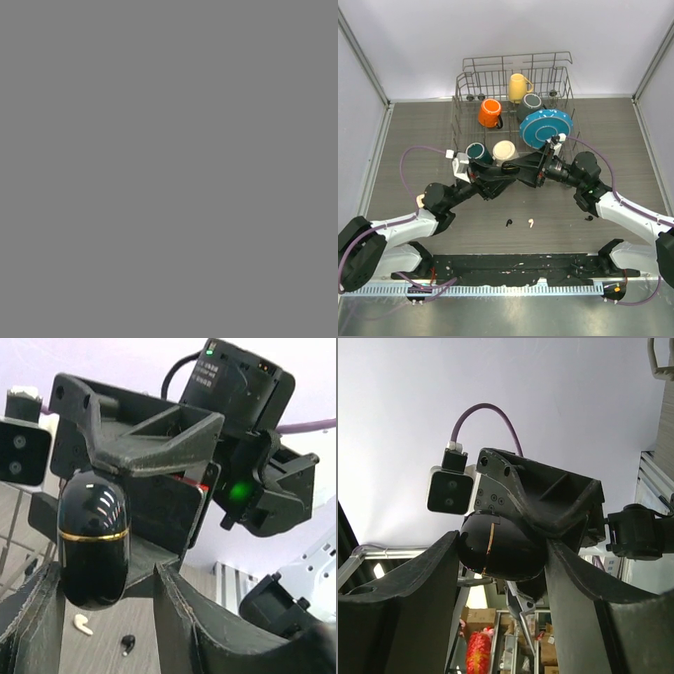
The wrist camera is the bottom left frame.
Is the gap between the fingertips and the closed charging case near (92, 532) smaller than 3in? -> Yes
